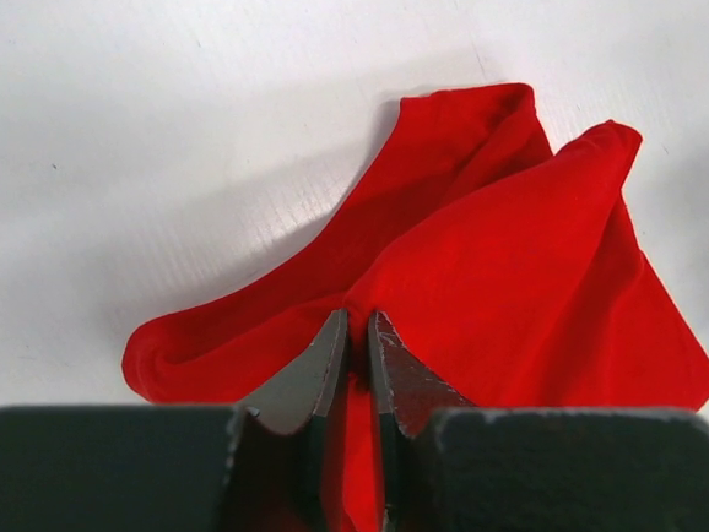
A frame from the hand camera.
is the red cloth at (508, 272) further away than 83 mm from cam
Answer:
Yes.
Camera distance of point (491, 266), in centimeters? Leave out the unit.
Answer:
18.1
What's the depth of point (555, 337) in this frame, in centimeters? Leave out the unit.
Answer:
21.5
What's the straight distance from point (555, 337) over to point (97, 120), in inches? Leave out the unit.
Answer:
8.4
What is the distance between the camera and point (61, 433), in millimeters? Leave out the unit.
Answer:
32
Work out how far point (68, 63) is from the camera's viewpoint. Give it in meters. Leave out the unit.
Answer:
0.187
